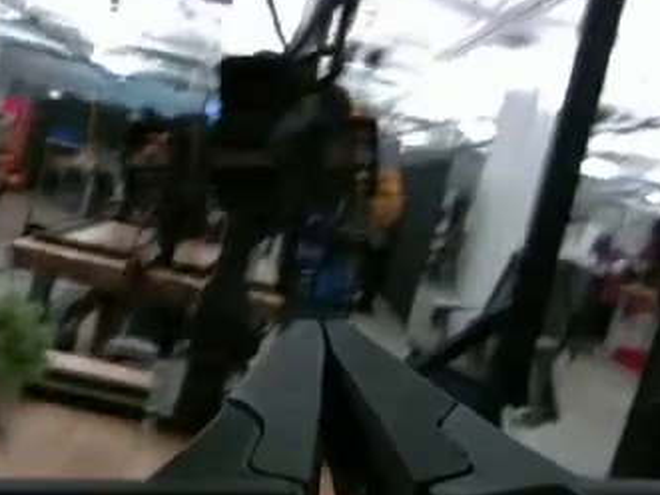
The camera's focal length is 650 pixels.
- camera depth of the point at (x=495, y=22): 466 centimeters
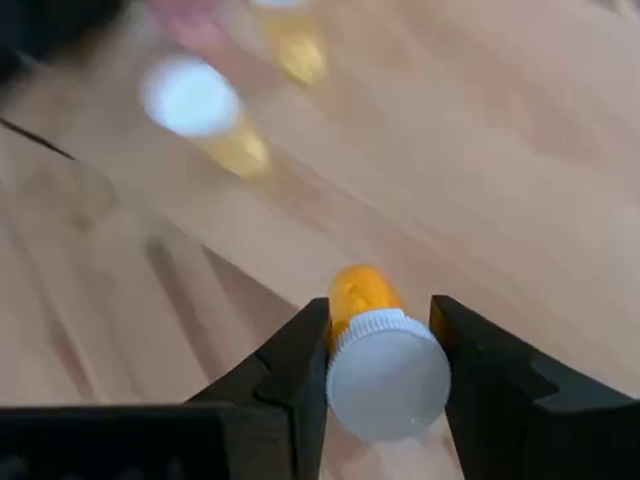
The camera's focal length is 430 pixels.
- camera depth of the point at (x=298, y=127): 21 centimeters
